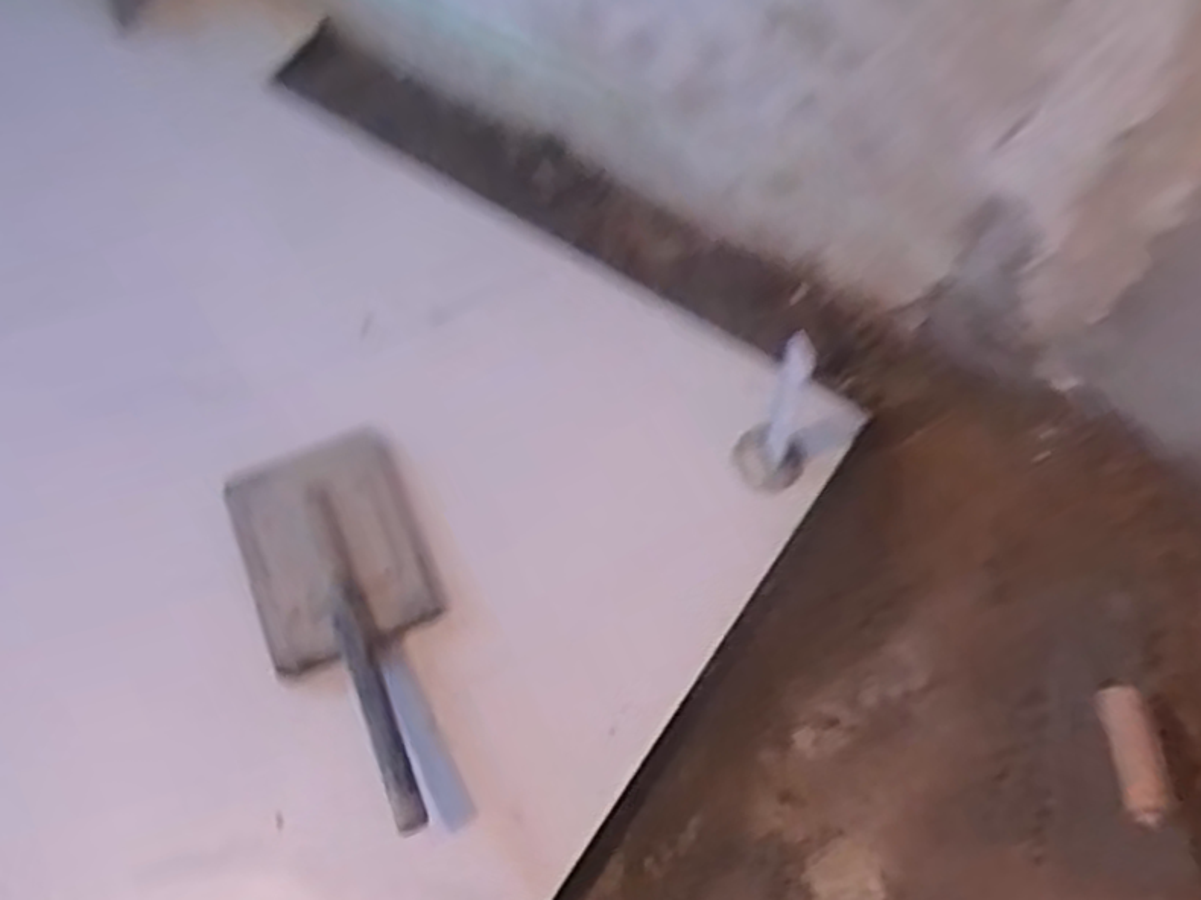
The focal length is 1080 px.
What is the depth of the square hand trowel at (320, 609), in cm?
93.1
